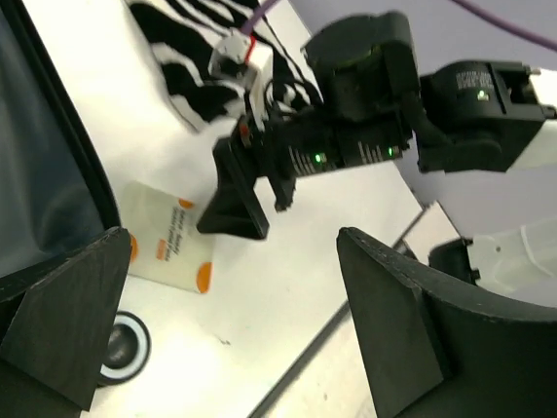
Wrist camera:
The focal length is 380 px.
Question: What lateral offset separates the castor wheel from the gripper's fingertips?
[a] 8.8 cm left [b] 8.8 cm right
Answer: a

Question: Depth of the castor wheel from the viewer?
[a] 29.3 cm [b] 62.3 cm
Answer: a

